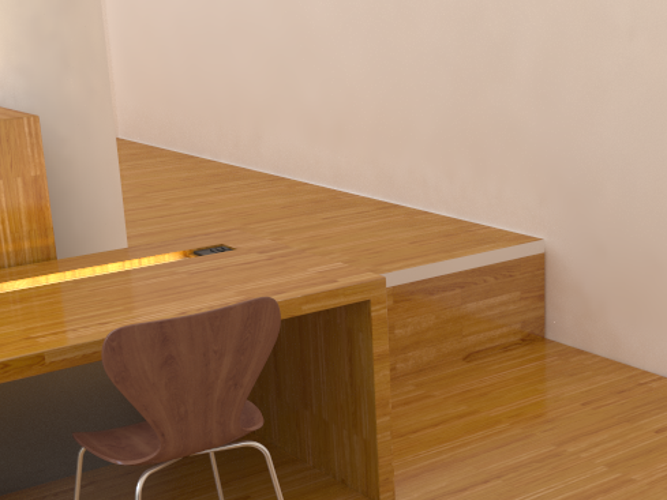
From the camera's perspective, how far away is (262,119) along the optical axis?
591cm

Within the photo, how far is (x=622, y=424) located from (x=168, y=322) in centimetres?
168

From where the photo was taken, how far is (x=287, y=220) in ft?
15.9

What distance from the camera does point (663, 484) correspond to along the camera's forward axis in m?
3.12

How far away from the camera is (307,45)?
215 inches

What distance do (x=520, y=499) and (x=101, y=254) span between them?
1309 mm

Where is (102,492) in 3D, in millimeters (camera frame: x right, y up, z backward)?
(-616, -654, -3306)

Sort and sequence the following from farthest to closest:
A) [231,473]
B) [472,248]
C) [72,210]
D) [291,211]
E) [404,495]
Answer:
[291,211]
[472,248]
[72,210]
[231,473]
[404,495]

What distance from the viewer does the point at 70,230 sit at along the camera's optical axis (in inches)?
151

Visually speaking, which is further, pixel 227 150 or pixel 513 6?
pixel 227 150

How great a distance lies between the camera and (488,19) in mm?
4407

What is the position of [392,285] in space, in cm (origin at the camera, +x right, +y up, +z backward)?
(19, -12, -398)

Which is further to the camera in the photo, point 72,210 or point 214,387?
point 72,210

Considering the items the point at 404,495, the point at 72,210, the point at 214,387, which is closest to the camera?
the point at 214,387

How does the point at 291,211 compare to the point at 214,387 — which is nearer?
the point at 214,387

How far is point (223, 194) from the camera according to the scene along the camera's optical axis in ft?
17.9

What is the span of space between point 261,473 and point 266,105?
2.81 metres

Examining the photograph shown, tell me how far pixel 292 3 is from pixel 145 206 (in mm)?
1125

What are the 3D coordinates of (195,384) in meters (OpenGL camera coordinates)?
(-0.28, -0.27, -2.48)

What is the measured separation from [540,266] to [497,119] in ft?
1.87

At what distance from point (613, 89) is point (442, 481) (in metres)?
1.49

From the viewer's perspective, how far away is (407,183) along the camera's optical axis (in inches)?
197

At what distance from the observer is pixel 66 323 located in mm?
2739
